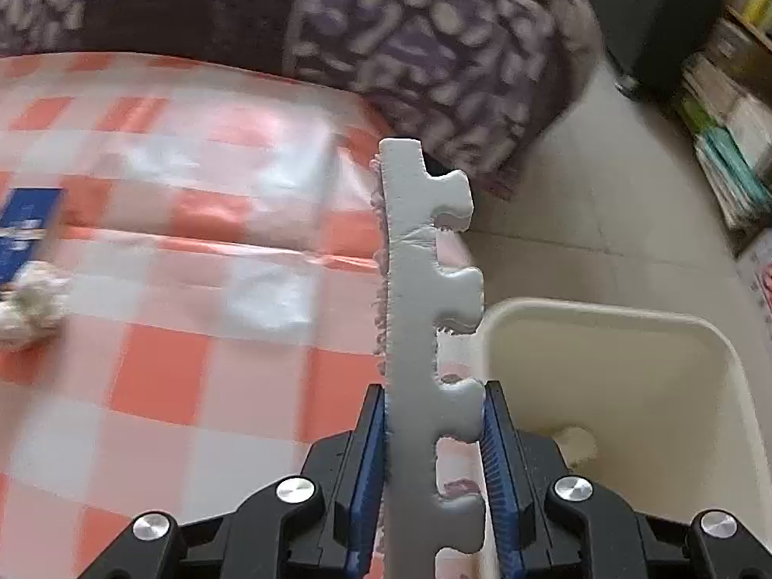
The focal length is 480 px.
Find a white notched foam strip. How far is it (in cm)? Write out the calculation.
Location: (424, 408)
Endpoints: (386, 388), (482, 387)
Apparent span = √((482 - 386)² + (388 - 387)²) = 96 px
Actual span ≈ 2.4 cm
Distance from the camera = focal length × actual span / apparent span = 480 × 2.4 / 96 = 12.0 cm
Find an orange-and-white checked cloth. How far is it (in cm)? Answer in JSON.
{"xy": [217, 236], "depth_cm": 30.2}
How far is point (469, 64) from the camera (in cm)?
45.3
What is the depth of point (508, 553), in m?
0.072
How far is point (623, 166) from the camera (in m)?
0.950
